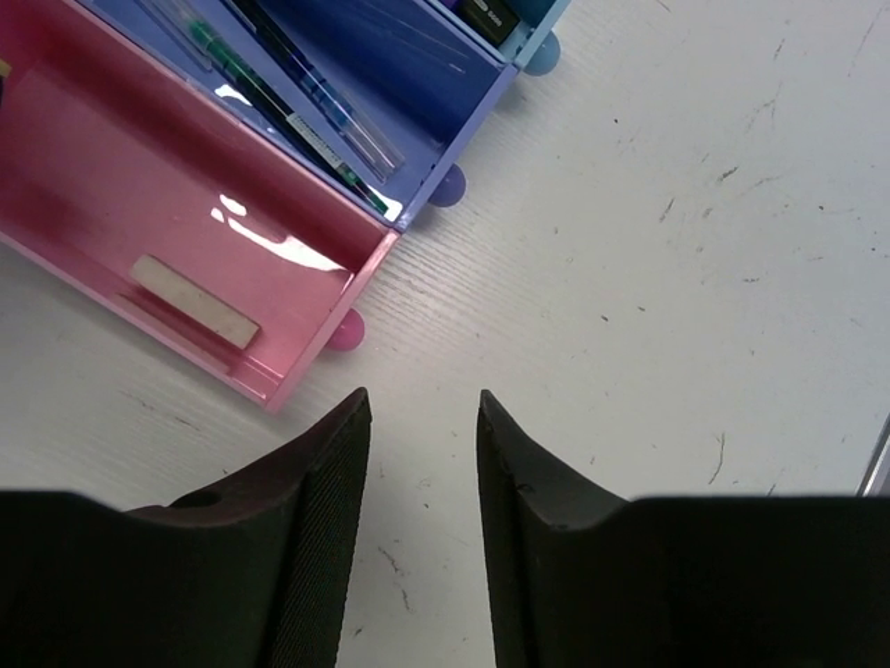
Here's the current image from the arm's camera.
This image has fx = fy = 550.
Question: Lateral offset, tool tip to the pink tray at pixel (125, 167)?
Answer: Estimate: 133 mm left.

Question: Lateral offset, tool tip to the green pen?
Answer: Estimate: 61 mm left.

Question: Lateral offset, tool tip to the whitish eraser at pixel (149, 272)?
Answer: Estimate: 113 mm left.

Question: How much farther forward along the gripper's axis is the whitish eraser at pixel (149, 272) than the fingertips?
Answer: Roughly 77 mm ahead of the tips.

